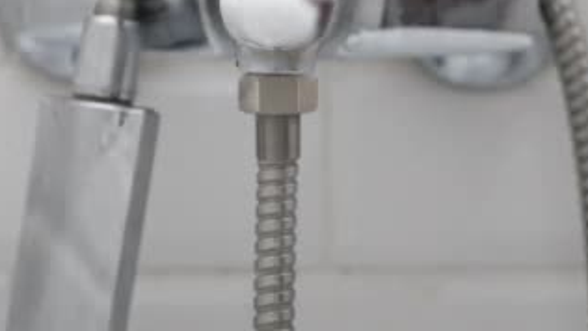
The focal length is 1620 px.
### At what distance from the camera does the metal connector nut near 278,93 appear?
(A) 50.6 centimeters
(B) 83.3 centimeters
A

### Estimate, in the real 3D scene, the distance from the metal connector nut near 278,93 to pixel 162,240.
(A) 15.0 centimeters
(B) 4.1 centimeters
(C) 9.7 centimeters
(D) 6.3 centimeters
A

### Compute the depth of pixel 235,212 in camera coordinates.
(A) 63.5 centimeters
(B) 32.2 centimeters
A

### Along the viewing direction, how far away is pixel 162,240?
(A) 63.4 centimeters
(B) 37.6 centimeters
A

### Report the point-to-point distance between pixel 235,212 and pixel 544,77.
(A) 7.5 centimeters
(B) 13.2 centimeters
B

